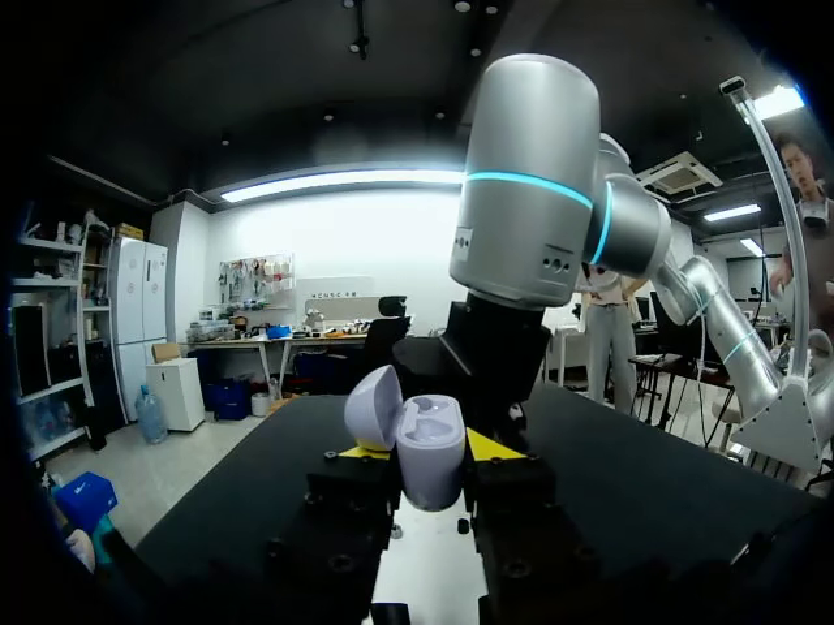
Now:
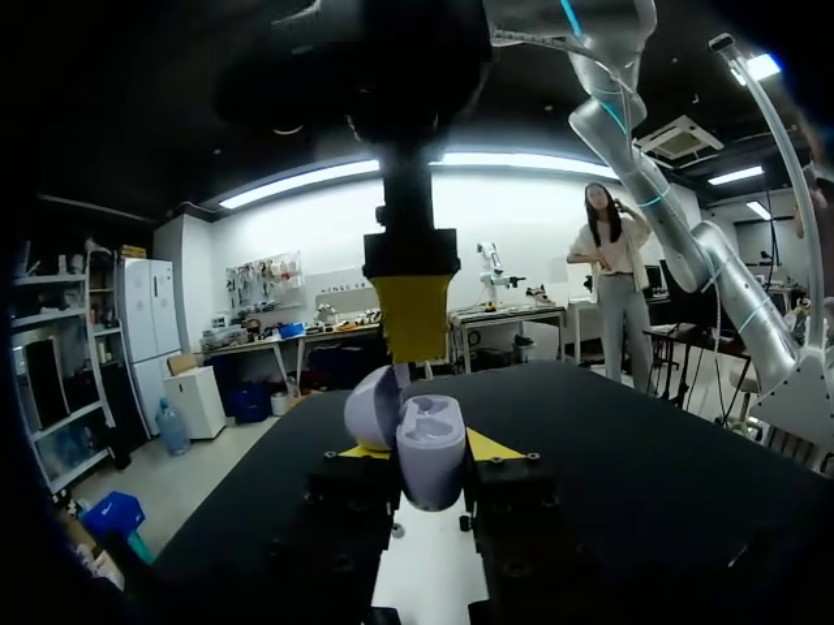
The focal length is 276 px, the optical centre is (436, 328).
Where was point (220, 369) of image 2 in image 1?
[204, 362]
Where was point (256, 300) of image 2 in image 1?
[246, 297]
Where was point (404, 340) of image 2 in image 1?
moved
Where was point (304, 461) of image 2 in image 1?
[294, 459]
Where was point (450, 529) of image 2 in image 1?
[448, 531]
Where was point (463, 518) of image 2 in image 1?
[461, 521]
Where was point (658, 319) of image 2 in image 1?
[644, 350]
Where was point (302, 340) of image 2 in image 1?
[289, 343]
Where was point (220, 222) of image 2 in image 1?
[220, 214]
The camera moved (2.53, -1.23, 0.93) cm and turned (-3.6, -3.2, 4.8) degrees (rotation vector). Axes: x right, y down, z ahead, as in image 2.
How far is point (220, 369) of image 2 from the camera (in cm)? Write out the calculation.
Same point in image 1: (204, 362)
Lens distortion: too large to triangulate
Estimated depth ≈ 239.1 cm
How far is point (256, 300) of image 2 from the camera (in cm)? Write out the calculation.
Same point in image 1: (246, 297)
Lens distortion: too large to triangulate
Estimated depth ≈ 289.0 cm
